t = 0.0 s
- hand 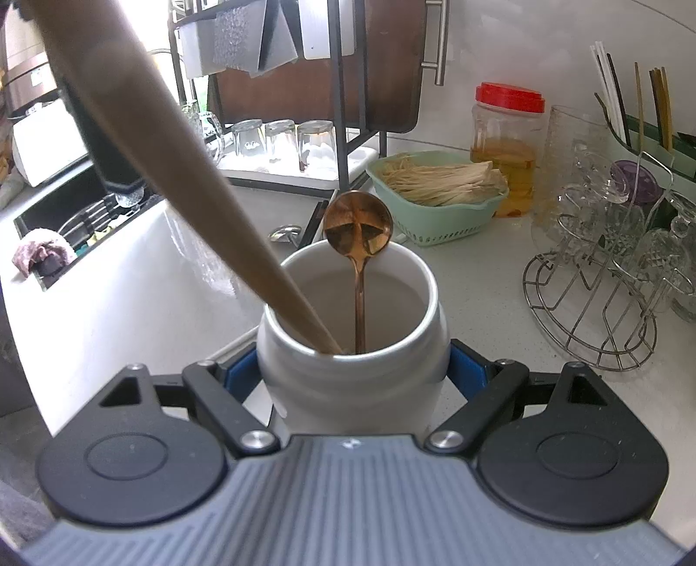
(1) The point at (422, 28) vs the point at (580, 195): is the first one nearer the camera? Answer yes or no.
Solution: no
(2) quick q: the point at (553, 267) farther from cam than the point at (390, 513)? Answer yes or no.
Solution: yes
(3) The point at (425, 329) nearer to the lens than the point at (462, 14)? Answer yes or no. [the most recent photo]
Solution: yes
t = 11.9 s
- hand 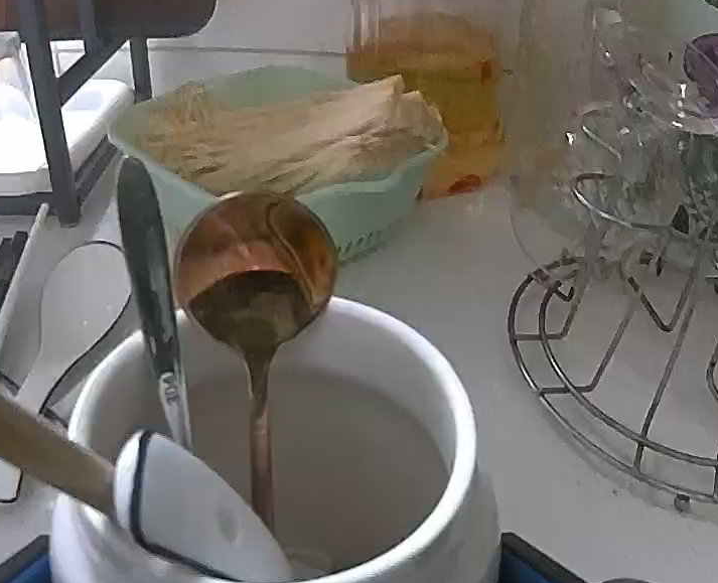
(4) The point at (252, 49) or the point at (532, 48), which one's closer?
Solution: the point at (532, 48)
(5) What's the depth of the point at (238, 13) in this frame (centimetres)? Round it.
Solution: 50 cm
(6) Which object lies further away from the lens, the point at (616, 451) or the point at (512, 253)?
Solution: the point at (512, 253)
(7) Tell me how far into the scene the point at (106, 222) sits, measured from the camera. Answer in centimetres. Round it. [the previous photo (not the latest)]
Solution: 58 cm
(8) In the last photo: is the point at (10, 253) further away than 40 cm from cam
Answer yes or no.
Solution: no
